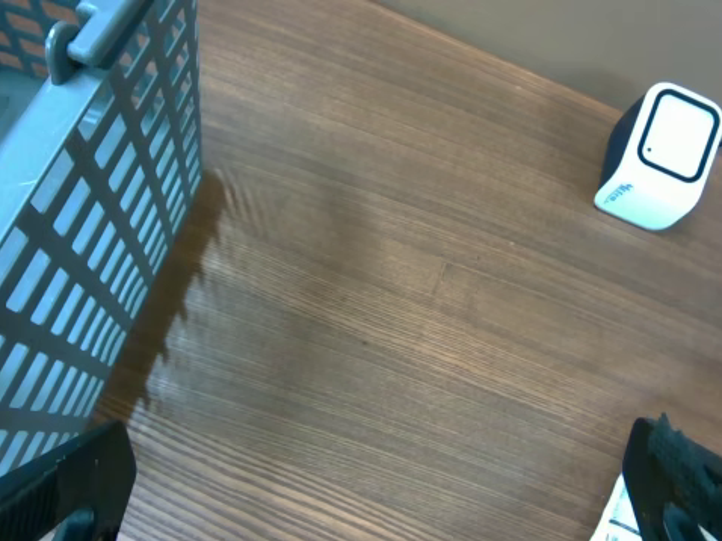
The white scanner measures 3.9 in across.
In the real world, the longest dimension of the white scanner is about 5.6 in.
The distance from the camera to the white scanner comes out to 19.2 in.
